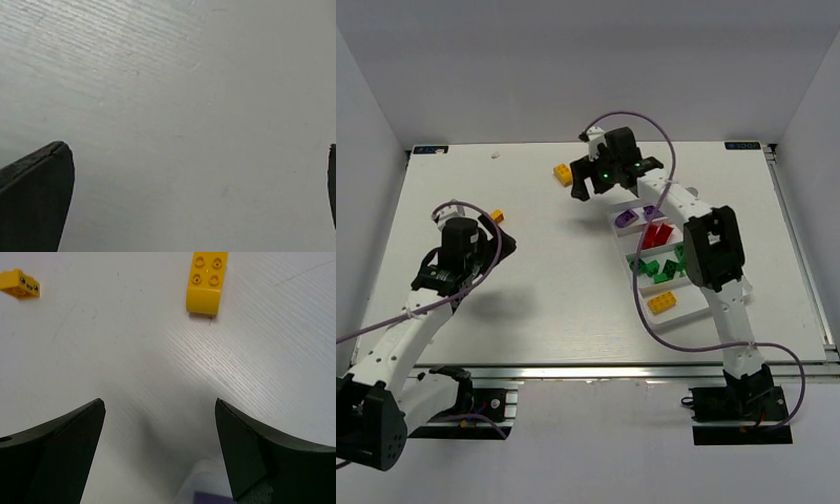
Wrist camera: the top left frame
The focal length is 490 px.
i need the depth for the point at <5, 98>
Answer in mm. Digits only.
255
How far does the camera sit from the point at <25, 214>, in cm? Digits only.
11.8
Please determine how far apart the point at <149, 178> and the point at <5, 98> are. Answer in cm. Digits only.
9.3
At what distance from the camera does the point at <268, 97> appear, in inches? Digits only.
12.6
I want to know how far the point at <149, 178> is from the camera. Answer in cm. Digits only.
29.3
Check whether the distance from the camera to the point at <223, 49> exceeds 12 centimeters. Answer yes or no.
yes
